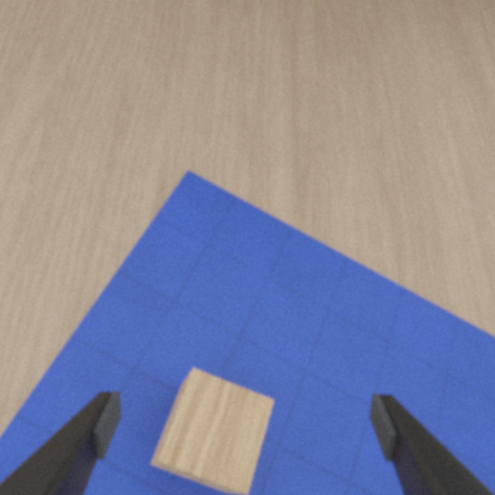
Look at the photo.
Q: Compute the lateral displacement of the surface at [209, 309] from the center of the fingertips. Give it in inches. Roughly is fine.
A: 1 in to the left
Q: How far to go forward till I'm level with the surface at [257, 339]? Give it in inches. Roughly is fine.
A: approximately 6 in
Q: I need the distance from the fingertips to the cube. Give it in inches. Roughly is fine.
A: approximately 4 in
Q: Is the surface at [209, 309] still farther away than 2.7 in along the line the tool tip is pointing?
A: yes
